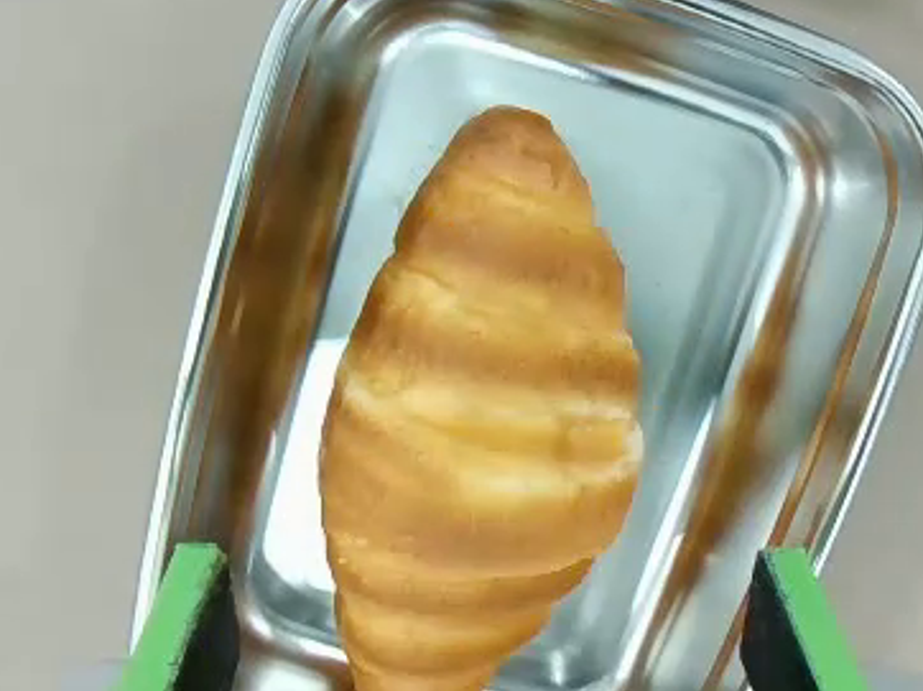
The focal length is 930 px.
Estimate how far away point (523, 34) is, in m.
0.20
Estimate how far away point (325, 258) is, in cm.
20.6
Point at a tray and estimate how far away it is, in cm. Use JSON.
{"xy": [768, 182], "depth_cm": 20.8}
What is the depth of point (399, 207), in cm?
20.6
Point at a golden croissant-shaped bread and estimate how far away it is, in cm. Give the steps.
Pixel: (478, 432)
Endpoints: (327, 419), (636, 419)
Apparent span = 636 − 327 = 309 px
Real span ≈ 6.4 cm
Depth = focal length × real span ÷ apparent span = 930 × 6.4 ÷ 309 = 19.3 cm
